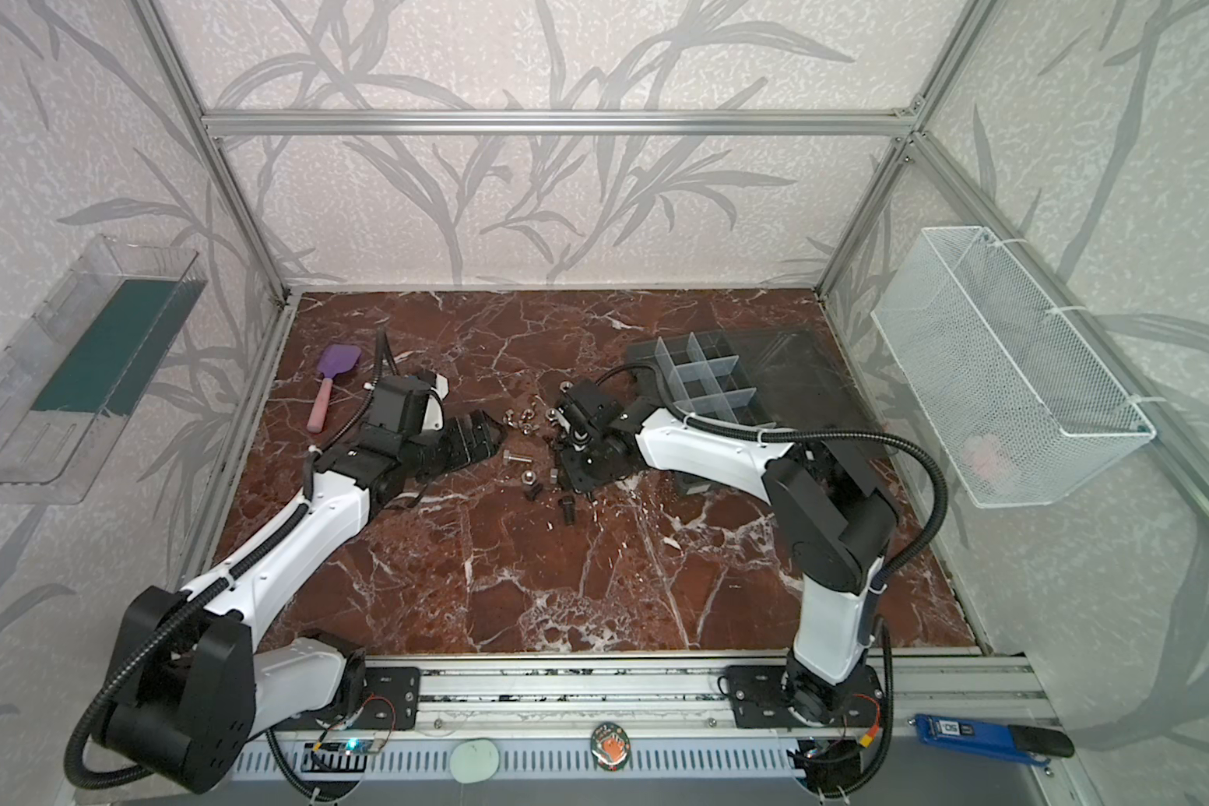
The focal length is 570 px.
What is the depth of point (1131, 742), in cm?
64.9
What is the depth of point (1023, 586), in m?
0.789
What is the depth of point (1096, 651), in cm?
69.0
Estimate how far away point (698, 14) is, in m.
0.864
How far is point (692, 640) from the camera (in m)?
0.801
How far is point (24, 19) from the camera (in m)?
0.655
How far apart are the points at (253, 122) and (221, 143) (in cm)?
8.4
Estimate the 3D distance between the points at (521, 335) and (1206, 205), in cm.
92.0
